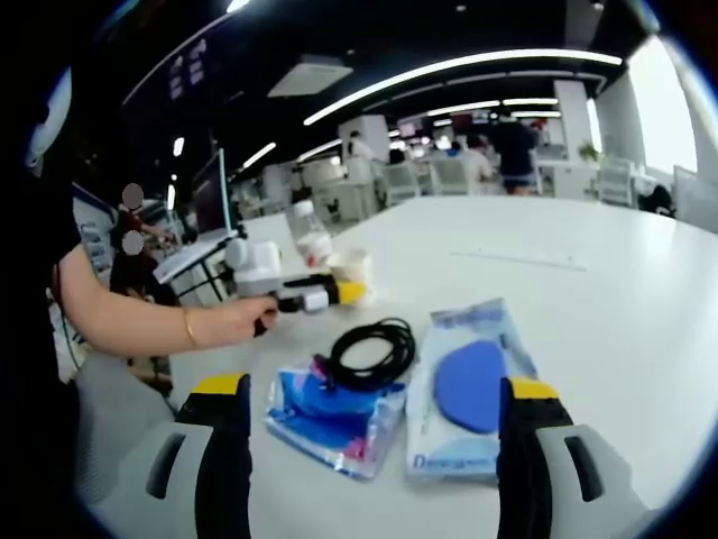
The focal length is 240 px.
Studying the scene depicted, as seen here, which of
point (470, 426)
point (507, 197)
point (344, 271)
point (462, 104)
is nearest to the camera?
point (470, 426)

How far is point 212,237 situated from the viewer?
604 millimetres

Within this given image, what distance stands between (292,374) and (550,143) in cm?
572.4

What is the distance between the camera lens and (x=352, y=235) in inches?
30.96

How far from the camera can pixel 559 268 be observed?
32.9 centimetres

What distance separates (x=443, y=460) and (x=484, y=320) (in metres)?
0.176

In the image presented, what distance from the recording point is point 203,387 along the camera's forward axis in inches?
3.05

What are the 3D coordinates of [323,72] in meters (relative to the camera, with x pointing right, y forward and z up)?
(-0.618, 2.223, 2.624)

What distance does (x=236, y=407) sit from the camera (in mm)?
71

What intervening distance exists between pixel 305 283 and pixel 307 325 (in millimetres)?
69

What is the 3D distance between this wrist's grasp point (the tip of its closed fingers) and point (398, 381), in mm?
127

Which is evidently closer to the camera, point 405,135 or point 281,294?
point 281,294

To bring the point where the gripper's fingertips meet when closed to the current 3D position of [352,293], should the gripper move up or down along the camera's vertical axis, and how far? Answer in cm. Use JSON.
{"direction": "up", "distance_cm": 2.8}

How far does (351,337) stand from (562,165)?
10.026 feet

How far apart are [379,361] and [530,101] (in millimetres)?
6002

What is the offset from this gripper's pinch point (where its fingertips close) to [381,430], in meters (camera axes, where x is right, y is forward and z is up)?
(-0.002, 0.039, -0.074)

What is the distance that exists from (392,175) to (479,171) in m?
1.166

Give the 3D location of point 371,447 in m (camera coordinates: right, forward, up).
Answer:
(0.001, 0.156, -0.140)

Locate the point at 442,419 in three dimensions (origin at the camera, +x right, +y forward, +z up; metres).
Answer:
(0.063, 0.175, -0.128)

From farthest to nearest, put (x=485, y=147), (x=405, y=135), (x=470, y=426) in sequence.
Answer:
(x=405, y=135) → (x=485, y=147) → (x=470, y=426)

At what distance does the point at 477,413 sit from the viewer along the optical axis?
0.166 meters

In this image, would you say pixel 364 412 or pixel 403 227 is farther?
pixel 403 227

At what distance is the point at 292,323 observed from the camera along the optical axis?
0.388 m

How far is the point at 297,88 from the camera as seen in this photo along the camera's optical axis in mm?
2448

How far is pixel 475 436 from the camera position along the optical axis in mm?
151

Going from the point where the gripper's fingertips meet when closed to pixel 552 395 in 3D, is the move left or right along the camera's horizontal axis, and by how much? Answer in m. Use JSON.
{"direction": "right", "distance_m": 0.060}

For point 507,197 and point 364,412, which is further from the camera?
point 507,197
